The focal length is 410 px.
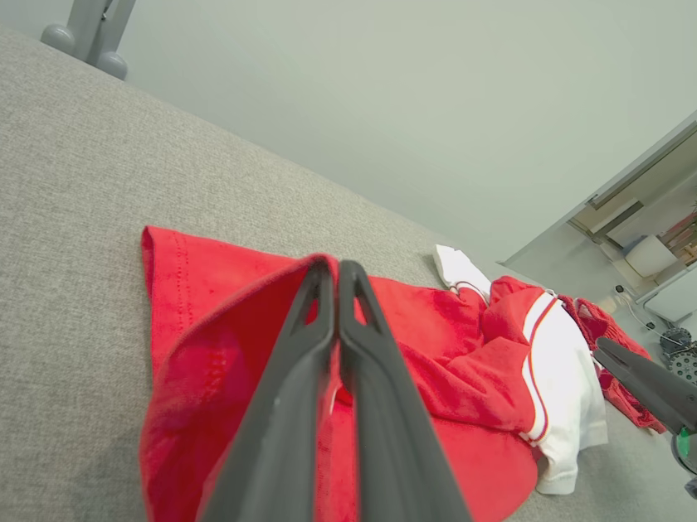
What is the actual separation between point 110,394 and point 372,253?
0.226m

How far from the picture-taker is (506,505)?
0.229 metres

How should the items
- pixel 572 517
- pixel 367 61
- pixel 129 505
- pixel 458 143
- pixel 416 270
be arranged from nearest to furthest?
pixel 129 505, pixel 572 517, pixel 416 270, pixel 367 61, pixel 458 143

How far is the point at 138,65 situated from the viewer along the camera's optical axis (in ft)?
1.725

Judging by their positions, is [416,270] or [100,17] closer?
[416,270]

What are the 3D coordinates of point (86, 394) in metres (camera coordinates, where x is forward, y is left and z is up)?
(0.134, 0.091, -0.047)

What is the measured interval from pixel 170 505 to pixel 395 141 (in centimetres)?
65.6

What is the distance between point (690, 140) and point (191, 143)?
4330mm

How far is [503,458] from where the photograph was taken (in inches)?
9.62

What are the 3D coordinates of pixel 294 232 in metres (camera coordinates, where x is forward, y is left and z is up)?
(0.281, 0.038, 0.020)

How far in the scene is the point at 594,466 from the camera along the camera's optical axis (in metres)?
0.345

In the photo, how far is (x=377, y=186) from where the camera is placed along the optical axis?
76.2 cm

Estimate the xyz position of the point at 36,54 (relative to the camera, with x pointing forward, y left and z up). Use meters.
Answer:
(0.244, 0.205, 0.137)

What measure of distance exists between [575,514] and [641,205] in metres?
4.357

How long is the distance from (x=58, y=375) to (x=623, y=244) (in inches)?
191.43

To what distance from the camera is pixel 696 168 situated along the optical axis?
11.811ft

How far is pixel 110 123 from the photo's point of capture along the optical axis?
0.237 m

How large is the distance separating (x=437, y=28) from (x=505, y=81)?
0.159 m

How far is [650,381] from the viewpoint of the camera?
0.330 m

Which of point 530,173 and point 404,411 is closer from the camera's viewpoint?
point 404,411

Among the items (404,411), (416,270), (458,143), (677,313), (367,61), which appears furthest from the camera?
(677,313)

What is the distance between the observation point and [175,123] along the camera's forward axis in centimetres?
28.4

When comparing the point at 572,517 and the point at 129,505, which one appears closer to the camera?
the point at 129,505
